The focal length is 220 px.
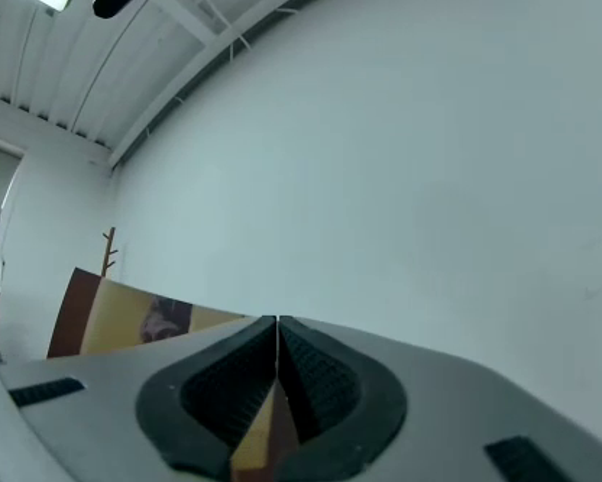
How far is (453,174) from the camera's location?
0.505 metres

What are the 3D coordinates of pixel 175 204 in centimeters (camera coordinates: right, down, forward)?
(-71.7, -19.3, 112.4)

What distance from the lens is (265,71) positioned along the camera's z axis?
0.959 m

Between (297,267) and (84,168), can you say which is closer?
(297,267)

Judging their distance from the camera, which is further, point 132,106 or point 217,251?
point 132,106

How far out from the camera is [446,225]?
506 mm

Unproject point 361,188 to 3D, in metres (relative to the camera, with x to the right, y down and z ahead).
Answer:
(0.179, -0.150, 0.625)

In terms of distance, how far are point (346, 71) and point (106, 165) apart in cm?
270.2

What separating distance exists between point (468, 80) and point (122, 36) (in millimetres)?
2101

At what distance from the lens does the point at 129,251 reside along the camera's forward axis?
137.5cm

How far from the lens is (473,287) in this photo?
0.457 metres

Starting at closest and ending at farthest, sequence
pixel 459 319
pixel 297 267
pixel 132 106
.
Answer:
pixel 459 319 → pixel 297 267 → pixel 132 106

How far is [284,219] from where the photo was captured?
0.738 metres

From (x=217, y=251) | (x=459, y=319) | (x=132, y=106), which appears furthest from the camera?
(x=132, y=106)

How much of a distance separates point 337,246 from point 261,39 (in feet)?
4.693

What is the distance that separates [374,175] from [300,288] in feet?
1.311

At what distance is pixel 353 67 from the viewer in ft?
2.276

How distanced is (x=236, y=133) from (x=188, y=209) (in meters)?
0.465

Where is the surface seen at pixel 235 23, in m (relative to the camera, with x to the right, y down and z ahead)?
(-0.390, -1.355, 0.934)

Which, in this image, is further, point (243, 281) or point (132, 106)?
point (132, 106)

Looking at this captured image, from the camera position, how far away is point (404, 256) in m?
0.547

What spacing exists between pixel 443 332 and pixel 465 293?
0.105m

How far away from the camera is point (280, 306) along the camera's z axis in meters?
0.686
